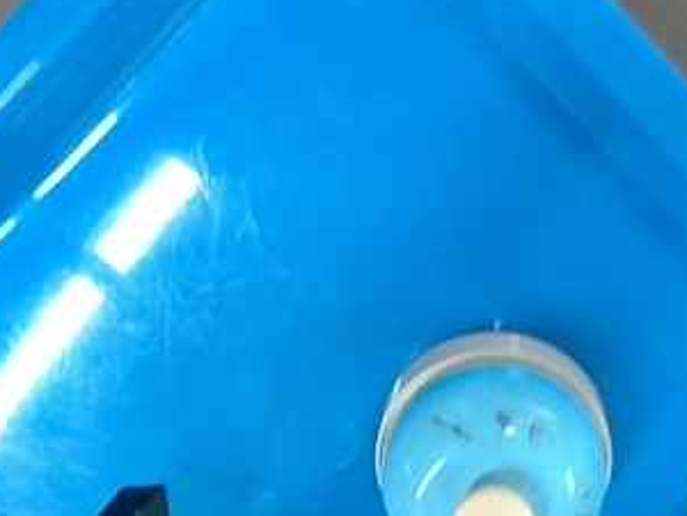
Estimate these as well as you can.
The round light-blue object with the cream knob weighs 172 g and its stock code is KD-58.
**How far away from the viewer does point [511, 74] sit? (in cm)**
~22.4 cm.

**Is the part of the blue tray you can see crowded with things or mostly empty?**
Mostly empty

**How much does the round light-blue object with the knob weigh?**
172 g

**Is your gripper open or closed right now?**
I can't tell, because only one dark tip that may be part of my gripper is in view.

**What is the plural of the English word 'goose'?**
Geese

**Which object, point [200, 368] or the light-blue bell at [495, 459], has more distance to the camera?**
Point [200, 368].

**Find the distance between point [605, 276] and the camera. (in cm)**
~23.6 cm.

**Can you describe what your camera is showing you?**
I'm looking down at a shiny, scratched bright-blue surface with raised edges, like a tray. A round light-blue object with a pale rim and a cream knob, which looks like a desk bell, is at the lower right. Bright white reflections show on the left.

